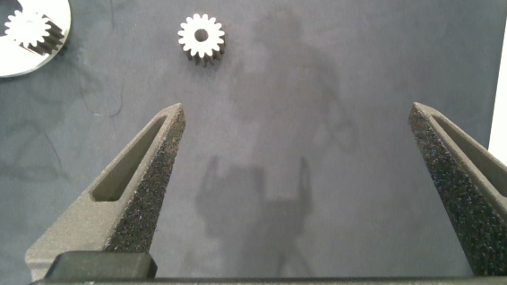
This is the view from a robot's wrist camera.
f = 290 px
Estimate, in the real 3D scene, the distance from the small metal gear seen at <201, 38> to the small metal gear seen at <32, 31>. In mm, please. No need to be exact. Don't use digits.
one hundred seventy millimetres
